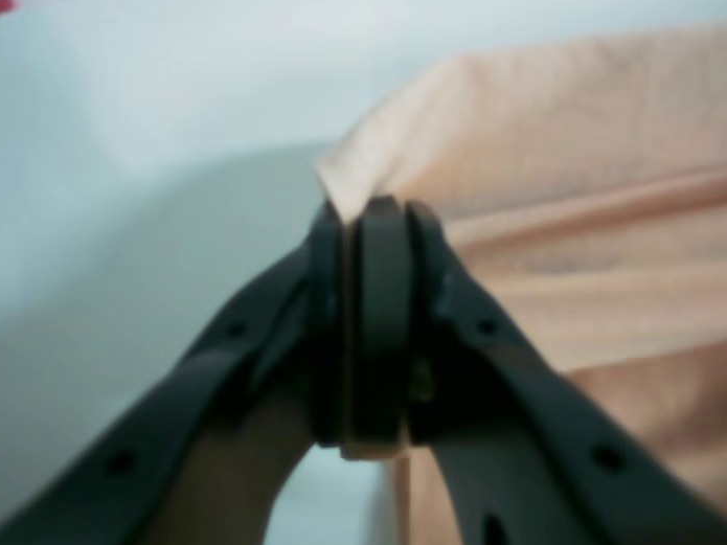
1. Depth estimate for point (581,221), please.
Roughly 15.7 cm.
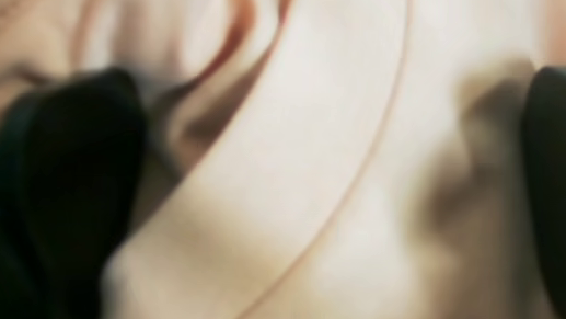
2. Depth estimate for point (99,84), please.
Roughly 9.1 cm.
